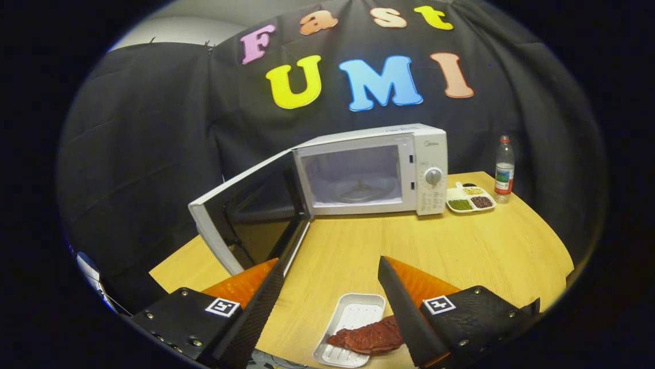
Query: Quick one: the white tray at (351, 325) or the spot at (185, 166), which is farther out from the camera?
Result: spot at (185, 166)
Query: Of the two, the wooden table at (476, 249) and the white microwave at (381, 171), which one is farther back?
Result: white microwave
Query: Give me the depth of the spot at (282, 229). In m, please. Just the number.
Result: 0.366
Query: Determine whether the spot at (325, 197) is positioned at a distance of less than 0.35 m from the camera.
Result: no
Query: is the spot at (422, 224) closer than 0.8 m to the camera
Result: yes
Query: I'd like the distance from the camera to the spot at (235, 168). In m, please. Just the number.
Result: 1.019
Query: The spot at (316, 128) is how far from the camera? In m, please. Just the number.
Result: 0.882
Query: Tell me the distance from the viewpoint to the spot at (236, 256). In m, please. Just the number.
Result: 0.210
